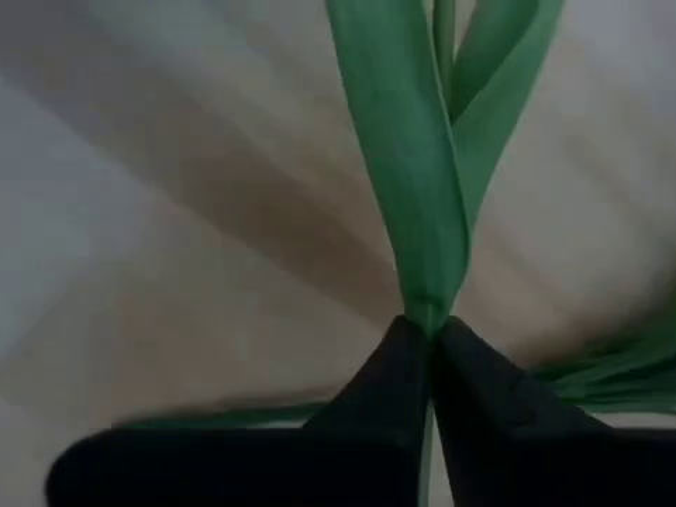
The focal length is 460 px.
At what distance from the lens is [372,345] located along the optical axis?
0.139 meters

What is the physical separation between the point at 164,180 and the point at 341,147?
0.049m

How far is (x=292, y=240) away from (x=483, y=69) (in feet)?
0.230

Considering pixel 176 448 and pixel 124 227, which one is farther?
pixel 124 227

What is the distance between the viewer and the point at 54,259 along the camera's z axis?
128 mm

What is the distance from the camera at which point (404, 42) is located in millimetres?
102

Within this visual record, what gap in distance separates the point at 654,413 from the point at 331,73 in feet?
0.526

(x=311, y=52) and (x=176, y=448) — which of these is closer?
(x=176, y=448)

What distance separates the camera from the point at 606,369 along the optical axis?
145 mm

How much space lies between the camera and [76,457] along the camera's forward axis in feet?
0.122

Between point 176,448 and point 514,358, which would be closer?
point 176,448

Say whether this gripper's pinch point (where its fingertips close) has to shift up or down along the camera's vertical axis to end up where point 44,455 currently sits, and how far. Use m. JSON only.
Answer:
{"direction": "down", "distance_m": 0.036}

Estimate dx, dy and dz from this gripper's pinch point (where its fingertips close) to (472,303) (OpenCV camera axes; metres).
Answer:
(0.021, -0.003, 0.034)

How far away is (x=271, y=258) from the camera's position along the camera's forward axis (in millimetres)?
134

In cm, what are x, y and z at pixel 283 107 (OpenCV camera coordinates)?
(-1.5, -4.1, 13.1)

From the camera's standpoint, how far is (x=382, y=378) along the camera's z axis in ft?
0.235

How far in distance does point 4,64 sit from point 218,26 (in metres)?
0.053

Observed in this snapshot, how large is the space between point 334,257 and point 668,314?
120mm

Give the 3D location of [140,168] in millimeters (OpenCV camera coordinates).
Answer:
(-53, -23, 128)

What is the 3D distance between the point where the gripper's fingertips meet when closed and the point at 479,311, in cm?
4.2

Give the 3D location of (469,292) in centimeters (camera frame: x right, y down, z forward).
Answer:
(4.2, 1.2, 14.1)

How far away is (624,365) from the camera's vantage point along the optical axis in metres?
0.146

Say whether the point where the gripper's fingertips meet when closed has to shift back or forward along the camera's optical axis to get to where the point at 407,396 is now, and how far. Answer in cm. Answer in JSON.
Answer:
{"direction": "back", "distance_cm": 4.1}

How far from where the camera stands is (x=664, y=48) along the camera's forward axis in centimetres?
13.9
